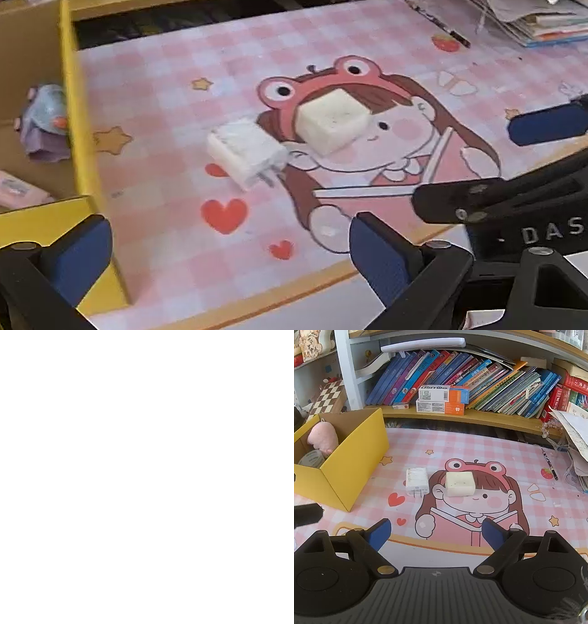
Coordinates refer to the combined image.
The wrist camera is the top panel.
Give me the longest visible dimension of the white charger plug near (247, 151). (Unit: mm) Looks like 63 millimetres.
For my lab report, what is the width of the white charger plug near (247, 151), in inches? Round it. Roughly 2 inches.
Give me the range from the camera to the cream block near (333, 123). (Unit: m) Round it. The depth is 0.38 metres.
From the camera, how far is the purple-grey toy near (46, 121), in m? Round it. Somewhere near 0.35 metres.
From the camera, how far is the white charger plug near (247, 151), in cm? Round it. I'd estimate 36 centimetres.
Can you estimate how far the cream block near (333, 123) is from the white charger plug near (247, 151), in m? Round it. They're about 0.08 metres apart.
